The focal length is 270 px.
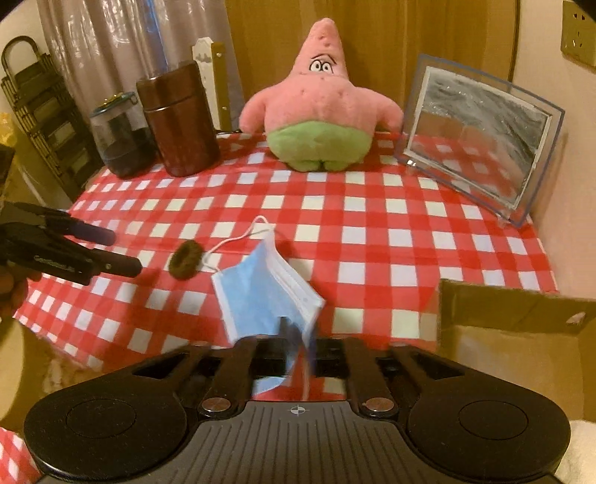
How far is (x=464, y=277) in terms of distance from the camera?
25.8 cm

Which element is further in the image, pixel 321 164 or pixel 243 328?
pixel 321 164

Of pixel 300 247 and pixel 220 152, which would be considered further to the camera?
pixel 220 152

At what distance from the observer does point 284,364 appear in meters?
0.09

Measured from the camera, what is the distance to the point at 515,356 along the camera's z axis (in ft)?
0.62

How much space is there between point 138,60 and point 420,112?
1584 mm

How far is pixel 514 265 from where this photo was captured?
10.06 inches

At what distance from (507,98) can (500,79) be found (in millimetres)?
25

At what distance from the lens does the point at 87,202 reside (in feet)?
1.48

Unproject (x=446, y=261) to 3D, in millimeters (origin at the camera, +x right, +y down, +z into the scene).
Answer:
(164, 4, 275)

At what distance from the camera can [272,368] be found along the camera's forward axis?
3.52 inches

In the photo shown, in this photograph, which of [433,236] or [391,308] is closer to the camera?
[391,308]

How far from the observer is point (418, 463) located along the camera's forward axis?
0.121 ft

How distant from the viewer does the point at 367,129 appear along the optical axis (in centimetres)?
34.9

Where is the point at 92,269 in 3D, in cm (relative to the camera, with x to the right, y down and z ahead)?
(-15.2, 0.9, 16.6)

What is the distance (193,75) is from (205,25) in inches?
41.22

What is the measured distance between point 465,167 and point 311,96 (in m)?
0.23

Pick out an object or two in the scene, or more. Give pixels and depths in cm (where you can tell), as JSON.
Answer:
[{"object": "open cardboard box", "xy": [514, 334], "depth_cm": 20.2}, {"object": "blue face mask", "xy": [261, 286]}, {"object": "pink plush toy", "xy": [320, 111], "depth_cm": 32.0}, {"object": "framed mirror", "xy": [481, 138]}, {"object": "brown canister", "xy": [176, 123], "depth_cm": 38.0}, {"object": "tabletop", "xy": [372, 231], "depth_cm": 31.5}]
